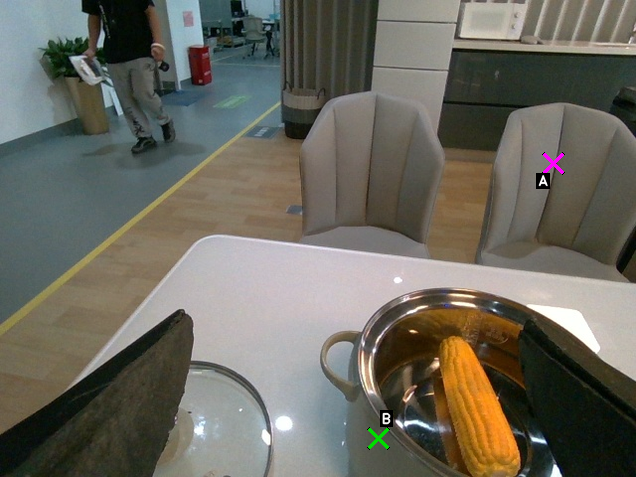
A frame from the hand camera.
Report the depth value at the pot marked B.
Roughly 332 mm.

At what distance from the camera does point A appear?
Somewhere near 1294 mm.

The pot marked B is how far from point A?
Somewhere around 1278 mm.

